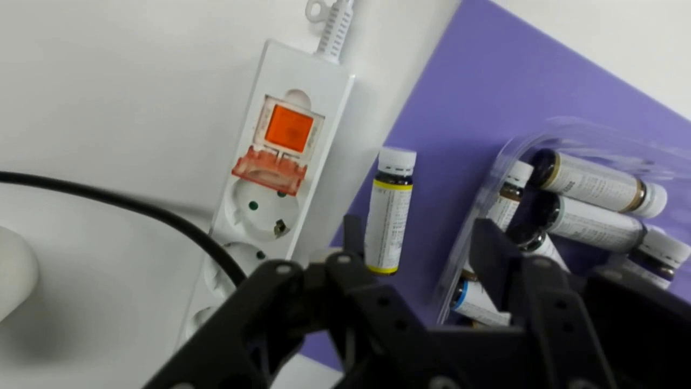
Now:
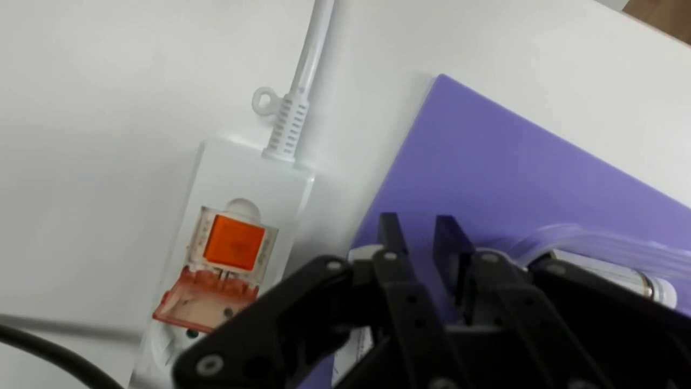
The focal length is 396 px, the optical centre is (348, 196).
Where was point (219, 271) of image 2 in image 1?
[276, 152]
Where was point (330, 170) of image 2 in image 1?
[367, 77]
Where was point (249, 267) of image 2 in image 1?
[300, 149]
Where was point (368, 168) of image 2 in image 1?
[401, 76]
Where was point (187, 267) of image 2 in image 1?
[251, 146]
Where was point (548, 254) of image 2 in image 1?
[551, 154]
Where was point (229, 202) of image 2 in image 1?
[286, 92]
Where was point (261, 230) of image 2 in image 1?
[310, 119]
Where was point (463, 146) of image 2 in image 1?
[487, 58]
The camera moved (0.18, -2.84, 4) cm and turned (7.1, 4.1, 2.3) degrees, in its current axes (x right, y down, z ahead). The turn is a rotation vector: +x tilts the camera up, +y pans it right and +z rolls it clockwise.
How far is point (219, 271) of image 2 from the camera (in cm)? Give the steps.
Same point in image 1: (276, 152)
Lens distortion: small
Without the rotation = (276, 152) rotated by (-7.1, -4.1, -2.3) degrees = (246, 204)
Parallax in y = 204 − 271 = -67 px
Pixels from centre = 204 − 196 = 8 px
Depth = (focal length × move down − pixels from centre × move ahead) / parallax = (396 × (-2.84) − 8 × 4) / (-67) = (-1124.64 − 32) / (-67) = -1156.64 / (-67) = 17.3 cm
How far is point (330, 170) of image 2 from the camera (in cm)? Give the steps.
Same point in image 1: (367, 77)
Lens distortion: small
Without the rotation = (367, 77) rotated by (-7.1, -4.1, -2.3) degrees = (335, 129)
Parallax in y = 129 − 170 = -41 px
Pixels from centre = 129 − 196 = -67 px
Depth = (focal length × move down − pixels from centre × move ahead) / parallax = (396 × (-2.84) − (-67) × 4) / (-41) = (-1124.64 − (-268)) / (-41) = -856.64 / (-41) = 20.9 cm
